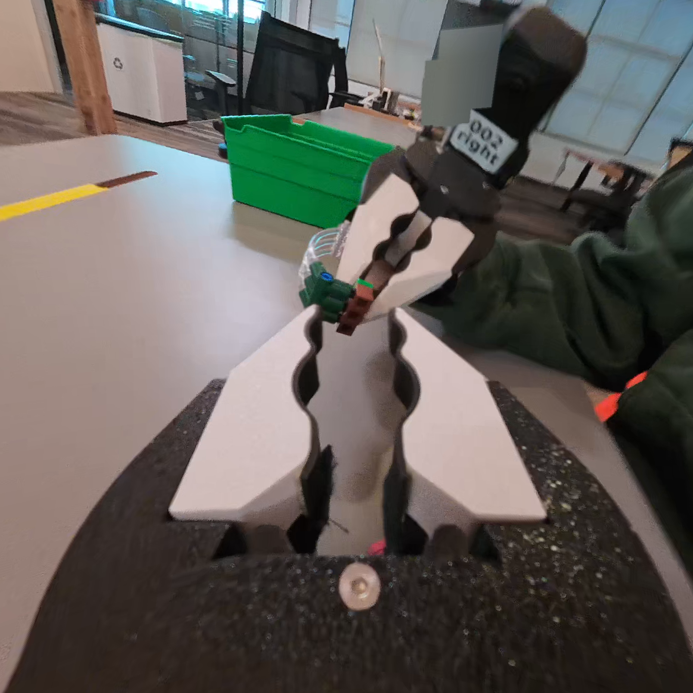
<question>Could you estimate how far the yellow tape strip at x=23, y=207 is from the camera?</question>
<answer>37.0 centimeters.</answer>
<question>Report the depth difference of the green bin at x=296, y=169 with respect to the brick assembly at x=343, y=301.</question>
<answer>29.6 centimeters.</answer>
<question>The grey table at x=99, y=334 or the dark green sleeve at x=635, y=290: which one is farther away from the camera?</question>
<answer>The dark green sleeve.</answer>
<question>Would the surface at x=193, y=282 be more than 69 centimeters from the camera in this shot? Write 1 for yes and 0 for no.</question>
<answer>0</answer>
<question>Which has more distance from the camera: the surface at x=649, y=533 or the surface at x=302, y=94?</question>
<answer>The surface at x=302, y=94.</answer>
